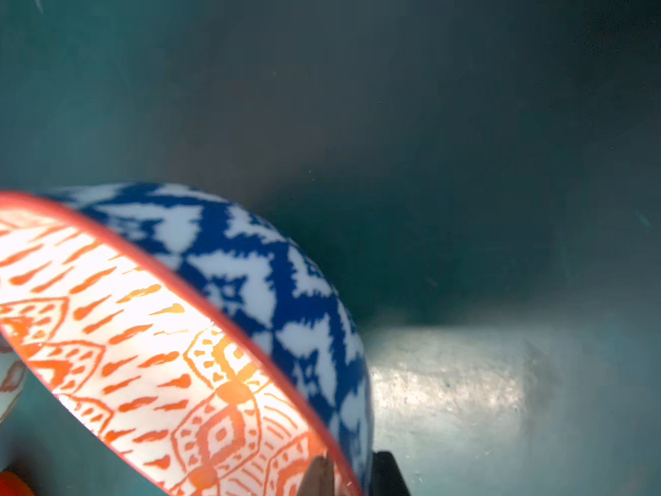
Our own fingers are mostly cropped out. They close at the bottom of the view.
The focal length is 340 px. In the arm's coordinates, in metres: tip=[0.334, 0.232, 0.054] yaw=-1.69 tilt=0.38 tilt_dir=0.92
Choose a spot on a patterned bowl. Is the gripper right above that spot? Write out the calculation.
Patterned bowl: at (149, 355)
Spot straight below the gripper: (389, 392)
Offset right in the picture ≈ -0.084 m
Offset up in the picture ≈ 0.018 m
Picture right, in the arm's axes = (cos(yaw), sin(yaw)) = (cos(-1.69), sin(-1.69)) = (-0.119, -0.993)
Picture up, in the arm's axes = (-sin(yaw), cos(yaw)) = (0.993, -0.119)
Move = offset right × picture right + offset up × picture up = -0.084 × (-0.119, -0.993) + 0.018 × (0.993, -0.119) = (0.028, 0.081) m
Goal = tip + move = (0.334, 0.232) + (0.028, 0.081) = (0.362, 0.313) m
Length of the move = √(0.028² + 0.081²) = 0.086 m
Lined up (within 0.02 m)? 0.086 ≥ 0.02, so no
